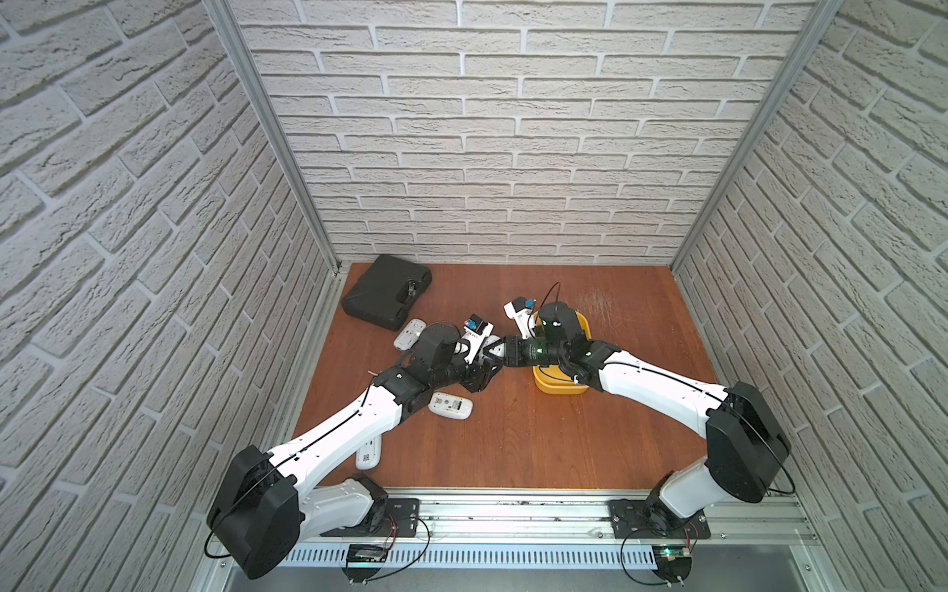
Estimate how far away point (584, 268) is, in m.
1.236
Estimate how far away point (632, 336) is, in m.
1.058
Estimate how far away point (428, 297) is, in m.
1.143
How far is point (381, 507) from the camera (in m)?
0.665
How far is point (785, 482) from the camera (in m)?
0.813
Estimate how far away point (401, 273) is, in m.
1.133
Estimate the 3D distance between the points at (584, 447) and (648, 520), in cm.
18.5
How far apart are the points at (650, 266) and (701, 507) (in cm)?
83.3
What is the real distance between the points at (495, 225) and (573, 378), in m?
0.653
